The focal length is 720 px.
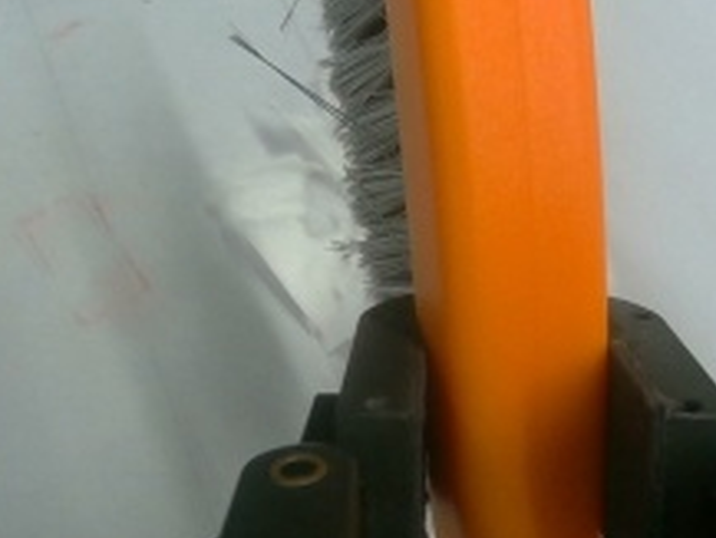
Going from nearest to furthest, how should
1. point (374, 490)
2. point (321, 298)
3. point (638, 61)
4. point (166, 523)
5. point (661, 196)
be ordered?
point (374, 490) < point (166, 523) < point (321, 298) < point (661, 196) < point (638, 61)

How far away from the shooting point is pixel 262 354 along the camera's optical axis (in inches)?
9.15

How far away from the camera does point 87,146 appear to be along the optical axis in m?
0.263

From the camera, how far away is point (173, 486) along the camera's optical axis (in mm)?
213

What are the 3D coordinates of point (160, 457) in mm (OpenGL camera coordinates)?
(-58, -56, -216)

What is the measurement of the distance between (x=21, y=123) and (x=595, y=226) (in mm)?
234

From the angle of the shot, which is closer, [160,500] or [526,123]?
[526,123]

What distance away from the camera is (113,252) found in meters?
0.245

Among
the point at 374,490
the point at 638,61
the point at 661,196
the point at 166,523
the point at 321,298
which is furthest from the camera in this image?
the point at 638,61

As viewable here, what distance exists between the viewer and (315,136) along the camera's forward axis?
272 mm

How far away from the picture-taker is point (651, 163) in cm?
28.0

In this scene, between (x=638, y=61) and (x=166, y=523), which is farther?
(x=638, y=61)

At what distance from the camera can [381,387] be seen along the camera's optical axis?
8.1 cm

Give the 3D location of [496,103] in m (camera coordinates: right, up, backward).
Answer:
(0.016, 0.019, -0.083)

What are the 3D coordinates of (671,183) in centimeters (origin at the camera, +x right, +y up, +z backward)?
(12.5, 3.4, -27.6)

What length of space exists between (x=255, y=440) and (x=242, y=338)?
34mm

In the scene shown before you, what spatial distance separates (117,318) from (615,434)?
0.186 m

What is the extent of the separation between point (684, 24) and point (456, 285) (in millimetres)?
293

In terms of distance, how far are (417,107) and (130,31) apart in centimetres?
23.1

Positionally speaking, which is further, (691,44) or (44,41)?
(691,44)

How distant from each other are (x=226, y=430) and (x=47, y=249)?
0.084 m

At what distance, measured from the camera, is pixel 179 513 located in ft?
0.686

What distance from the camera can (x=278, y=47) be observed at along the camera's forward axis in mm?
291
